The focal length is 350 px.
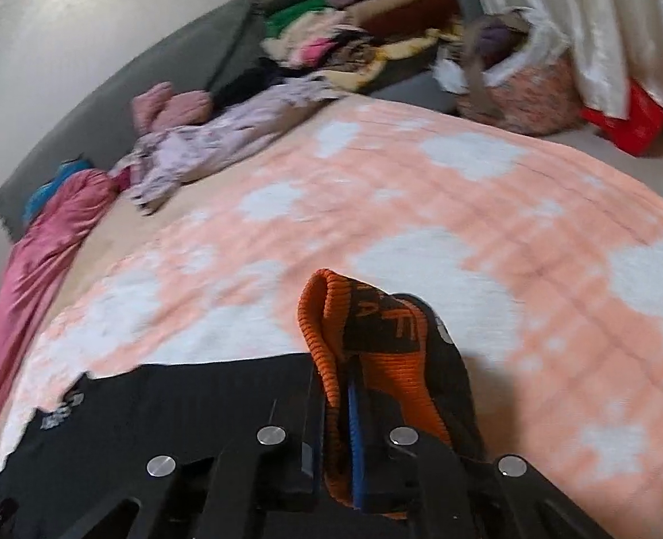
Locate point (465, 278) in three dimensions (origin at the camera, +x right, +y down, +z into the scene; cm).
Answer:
(9.3, 0.6, 23.2)

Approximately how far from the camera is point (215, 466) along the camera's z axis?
6.0cm

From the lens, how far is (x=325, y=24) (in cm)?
130.8

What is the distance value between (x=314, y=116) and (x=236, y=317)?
0.597m

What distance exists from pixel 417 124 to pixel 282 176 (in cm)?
22.6

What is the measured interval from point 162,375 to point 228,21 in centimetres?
200.8

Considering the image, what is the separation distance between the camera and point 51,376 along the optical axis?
44.8 centimetres

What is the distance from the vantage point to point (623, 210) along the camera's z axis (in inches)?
7.93

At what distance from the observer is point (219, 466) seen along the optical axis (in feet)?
0.196

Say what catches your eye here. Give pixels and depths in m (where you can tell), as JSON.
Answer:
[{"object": "red bag", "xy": [632, 113]}, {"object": "basket", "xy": [522, 80], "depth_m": 0.977}, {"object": "blanket", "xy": [596, 337], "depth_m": 0.159}, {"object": "white curtain", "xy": [625, 5]}]

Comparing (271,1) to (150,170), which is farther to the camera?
(271,1)

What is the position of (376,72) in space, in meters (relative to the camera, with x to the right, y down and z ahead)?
(0.188, -0.834, 1.311)

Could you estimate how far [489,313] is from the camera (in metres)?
0.207

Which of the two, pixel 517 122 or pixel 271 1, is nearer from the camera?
pixel 517 122

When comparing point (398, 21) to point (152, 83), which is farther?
point (152, 83)

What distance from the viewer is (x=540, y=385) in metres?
0.160

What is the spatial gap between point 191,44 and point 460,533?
7.123 ft

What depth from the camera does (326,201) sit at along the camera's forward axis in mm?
409
